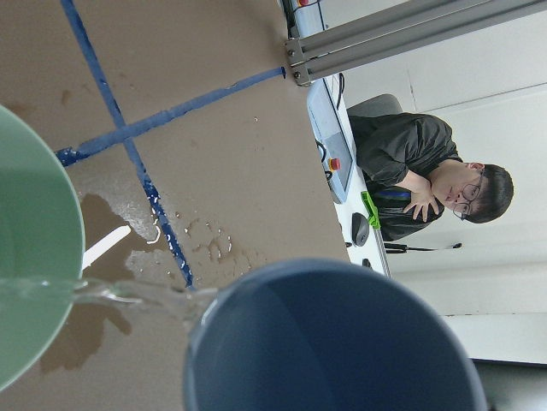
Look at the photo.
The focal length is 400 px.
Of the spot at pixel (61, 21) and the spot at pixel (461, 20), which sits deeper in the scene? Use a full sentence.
Between the spot at pixel (61, 21) and the spot at pixel (461, 20), the one lying at greater depth is the spot at pixel (461, 20).

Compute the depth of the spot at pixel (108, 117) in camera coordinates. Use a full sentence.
As far as I can tell, the spot at pixel (108, 117) is 27.3cm from the camera.

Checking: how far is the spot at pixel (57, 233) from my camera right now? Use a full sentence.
The spot at pixel (57, 233) has a depth from the camera of 18.7cm.

